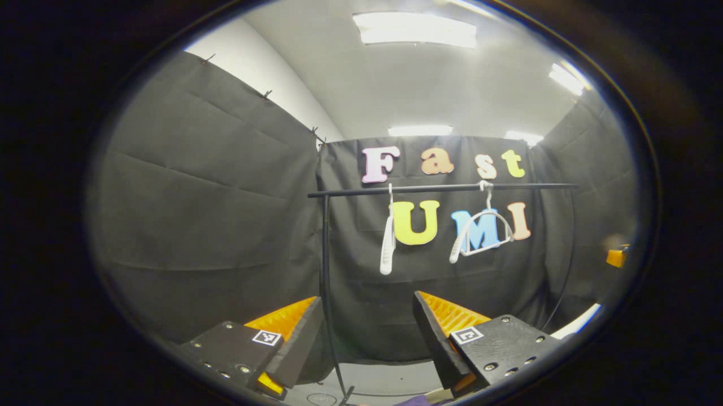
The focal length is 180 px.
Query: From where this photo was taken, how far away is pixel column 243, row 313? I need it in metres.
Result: Close to 0.52 m.
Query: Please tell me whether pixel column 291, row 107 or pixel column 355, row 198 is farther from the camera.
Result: Pixel column 291, row 107, I'd say.
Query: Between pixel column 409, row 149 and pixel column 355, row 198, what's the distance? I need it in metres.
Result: Close to 0.58 m.
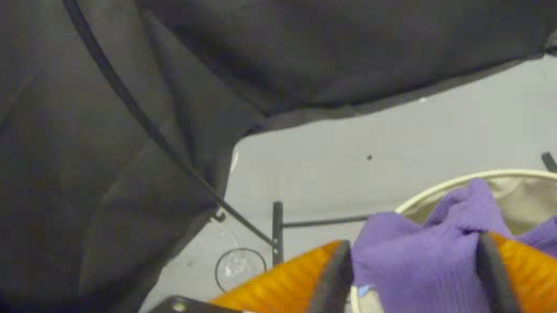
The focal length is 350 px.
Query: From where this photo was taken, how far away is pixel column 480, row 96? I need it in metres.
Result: Close to 0.91 m.
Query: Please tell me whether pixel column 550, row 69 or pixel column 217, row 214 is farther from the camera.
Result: Pixel column 217, row 214, I'd say.
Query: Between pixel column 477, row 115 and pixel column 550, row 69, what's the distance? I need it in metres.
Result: Close to 0.34 m.
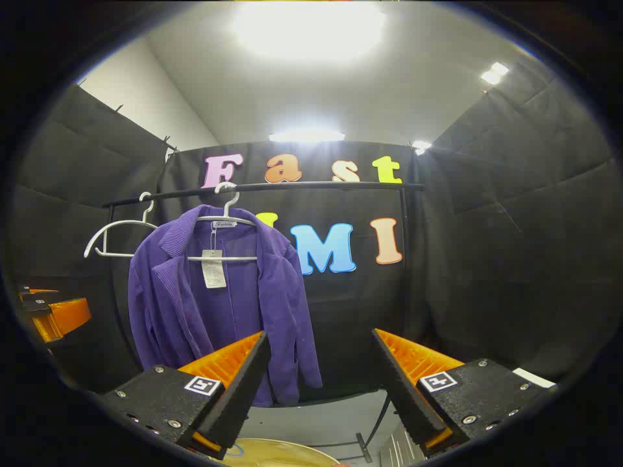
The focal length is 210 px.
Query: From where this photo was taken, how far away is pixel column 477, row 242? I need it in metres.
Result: Close to 0.67 m.
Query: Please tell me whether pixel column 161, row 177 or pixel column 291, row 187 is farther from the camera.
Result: Pixel column 161, row 177, I'd say.
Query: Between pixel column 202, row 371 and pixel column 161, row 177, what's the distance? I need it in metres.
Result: Close to 1.50 m.
